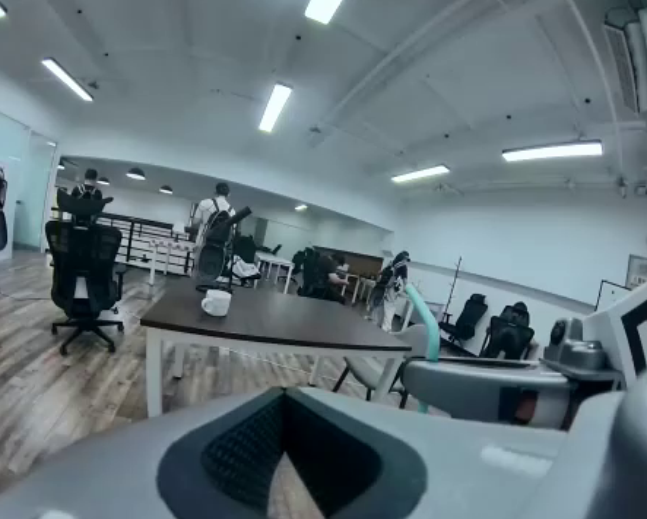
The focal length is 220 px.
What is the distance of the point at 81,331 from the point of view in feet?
3.353

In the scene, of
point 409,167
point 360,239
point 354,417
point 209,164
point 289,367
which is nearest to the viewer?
point 354,417

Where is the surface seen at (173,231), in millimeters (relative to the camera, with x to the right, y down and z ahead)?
(-2507, -521, 3179)

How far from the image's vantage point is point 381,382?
1098 millimetres

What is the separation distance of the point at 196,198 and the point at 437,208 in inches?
209.71

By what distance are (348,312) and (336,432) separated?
1490mm

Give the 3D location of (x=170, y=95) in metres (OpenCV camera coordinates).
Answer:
(-2.822, -3.357, 3.183)

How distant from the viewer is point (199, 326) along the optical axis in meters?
0.645

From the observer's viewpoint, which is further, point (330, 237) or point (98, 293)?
point (330, 237)

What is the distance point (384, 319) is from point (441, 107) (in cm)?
347.4

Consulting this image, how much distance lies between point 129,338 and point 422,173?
439.7cm

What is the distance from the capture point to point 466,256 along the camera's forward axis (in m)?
3.983

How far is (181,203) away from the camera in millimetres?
4274

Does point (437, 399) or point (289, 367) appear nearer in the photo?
point (437, 399)

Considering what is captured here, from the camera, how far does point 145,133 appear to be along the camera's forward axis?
10.614 ft

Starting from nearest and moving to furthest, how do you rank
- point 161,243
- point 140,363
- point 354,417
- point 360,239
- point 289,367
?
1. point 354,417
2. point 140,363
3. point 289,367
4. point 161,243
5. point 360,239

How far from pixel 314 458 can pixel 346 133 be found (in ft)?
15.125

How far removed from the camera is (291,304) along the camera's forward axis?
128.8 cm

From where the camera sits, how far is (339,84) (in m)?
2.812

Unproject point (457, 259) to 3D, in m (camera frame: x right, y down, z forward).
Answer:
(2.625, -0.034, 4.134)

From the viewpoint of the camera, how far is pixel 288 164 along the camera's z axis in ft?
14.859

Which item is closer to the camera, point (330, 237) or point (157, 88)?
point (157, 88)

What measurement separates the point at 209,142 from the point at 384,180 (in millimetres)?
4104
